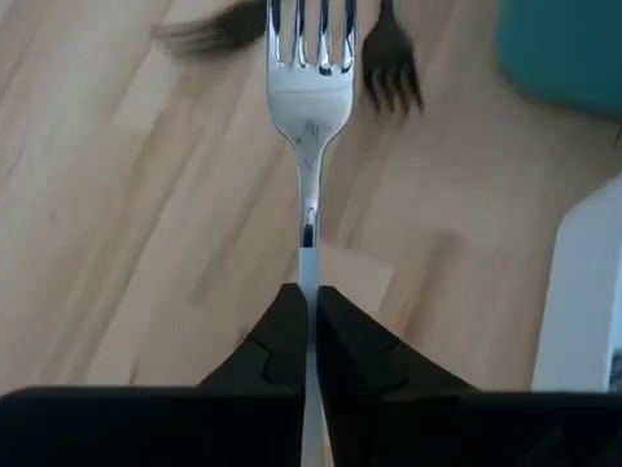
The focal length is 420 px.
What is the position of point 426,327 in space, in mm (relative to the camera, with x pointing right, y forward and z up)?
(51, 190, -42)

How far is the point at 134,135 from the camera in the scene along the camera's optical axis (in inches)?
8.27

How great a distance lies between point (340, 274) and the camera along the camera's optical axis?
19.5 cm

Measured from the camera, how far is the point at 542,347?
0.18 m

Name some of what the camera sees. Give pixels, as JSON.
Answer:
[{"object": "fork", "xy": [309, 69]}]

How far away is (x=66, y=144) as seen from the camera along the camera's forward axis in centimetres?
21.0

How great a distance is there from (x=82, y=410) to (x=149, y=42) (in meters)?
0.23

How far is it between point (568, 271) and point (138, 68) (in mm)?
227

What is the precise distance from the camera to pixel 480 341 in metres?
0.19

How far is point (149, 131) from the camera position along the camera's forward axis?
0.21m

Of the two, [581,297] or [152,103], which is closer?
[581,297]

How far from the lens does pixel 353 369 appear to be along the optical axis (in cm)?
7.0

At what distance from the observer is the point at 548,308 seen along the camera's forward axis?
186mm

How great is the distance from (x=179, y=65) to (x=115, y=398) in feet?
0.72

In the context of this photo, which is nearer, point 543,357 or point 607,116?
point 543,357

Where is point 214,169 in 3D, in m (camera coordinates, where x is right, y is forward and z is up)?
(-0.048, 0.206, 0.032)

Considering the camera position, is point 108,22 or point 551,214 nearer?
point 551,214

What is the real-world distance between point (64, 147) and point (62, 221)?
0.131 ft
